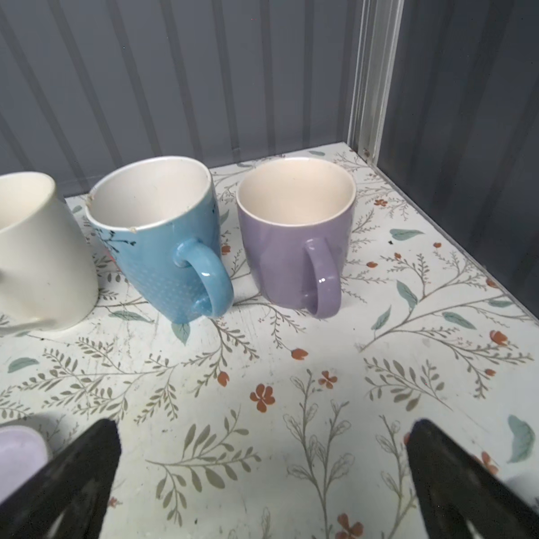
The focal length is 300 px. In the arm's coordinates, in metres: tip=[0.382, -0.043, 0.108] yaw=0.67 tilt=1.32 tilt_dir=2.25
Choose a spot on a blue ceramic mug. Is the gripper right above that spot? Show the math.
Blue ceramic mug: at (150, 244)
Going straight down, the gripper lands at: (274, 515)
Error right in the picture ≈ -0.065 m
Error up in the picture ≈ 0.104 m
Picture right, in the arm's axes = (cos(yaw), sin(yaw)) = (cos(0.67), sin(0.67)) = (0.784, 0.621)
Picture up, in the arm's axes = (-sin(yaw), cos(yaw)) = (-0.621, 0.784)
Move = error right × picture right + error up × picture up = -0.065 × (0.784, 0.621) + 0.104 × (-0.621, 0.784) = (-0.116, 0.041) m
Goal = tip + move = (0.382, -0.043) + (-0.116, 0.041) = (0.266, -0.002) m
Distance to move = √((-0.116)² + 0.041²) = 0.123 m
Lined up (within 0.02 m)? 0.123 ≥ 0.02, so no
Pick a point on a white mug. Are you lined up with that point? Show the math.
White mug: at (3, 234)
Going straight down, the gripper lands at: (274, 515)
Error right in the picture ≈ -0.157 m
Error up in the picture ≈ 0.114 m
Picture right, in the arm's axes = (cos(yaw), sin(yaw)) = (cos(0.67), sin(0.67)) = (0.784, 0.621)
Picture up, in the arm's axes = (-sin(yaw), cos(yaw)) = (-0.621, 0.784)
Move = error right × picture right + error up × picture up = -0.157 × (0.784, 0.621) + 0.114 × (-0.621, 0.784) = (-0.194, -0.008) m
Goal = tip + move = (0.382, -0.043) + (-0.194, -0.008) = (0.188, -0.051) m
Distance to move = √((-0.194)² + (-0.008)²) = 0.194 m
Lined up (within 0.02 m)? 0.194 ≥ 0.02, so no
